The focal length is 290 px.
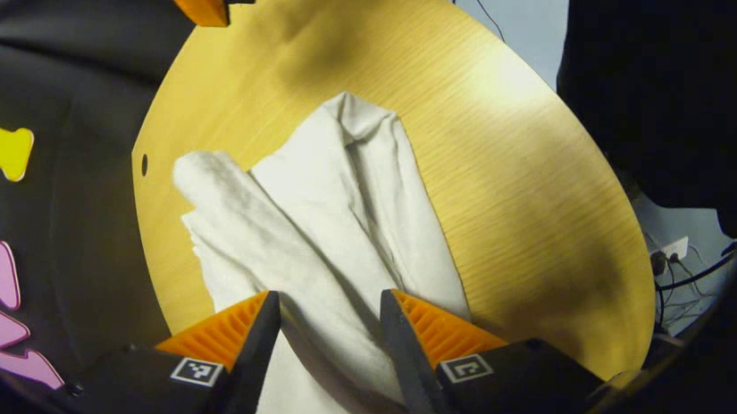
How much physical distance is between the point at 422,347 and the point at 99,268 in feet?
1.938

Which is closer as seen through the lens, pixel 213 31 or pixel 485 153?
pixel 485 153

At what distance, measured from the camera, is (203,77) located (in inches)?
11.51

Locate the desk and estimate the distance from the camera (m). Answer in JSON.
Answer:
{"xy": [523, 182], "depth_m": 0.124}

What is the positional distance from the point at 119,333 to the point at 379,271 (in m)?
0.579

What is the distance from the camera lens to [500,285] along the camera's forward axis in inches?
5.16

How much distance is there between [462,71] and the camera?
134 millimetres

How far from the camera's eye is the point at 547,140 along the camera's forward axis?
116mm

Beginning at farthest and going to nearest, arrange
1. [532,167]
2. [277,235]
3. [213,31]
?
[213,31] → [277,235] → [532,167]

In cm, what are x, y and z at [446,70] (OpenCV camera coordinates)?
(4.6, -8.4, 13.9)

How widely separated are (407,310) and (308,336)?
0.063 metres

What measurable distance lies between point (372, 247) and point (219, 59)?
1.039 feet

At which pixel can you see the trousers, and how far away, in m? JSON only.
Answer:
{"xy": [328, 234], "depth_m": 0.162}

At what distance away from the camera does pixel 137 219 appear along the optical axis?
1.506 feet

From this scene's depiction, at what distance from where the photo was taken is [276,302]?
13.1 cm

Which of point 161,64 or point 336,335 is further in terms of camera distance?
point 161,64

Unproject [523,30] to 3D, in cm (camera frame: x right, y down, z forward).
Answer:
(63.3, -71.4, 77.3)

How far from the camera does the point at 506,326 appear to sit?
0.423 ft

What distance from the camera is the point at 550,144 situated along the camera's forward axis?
115mm
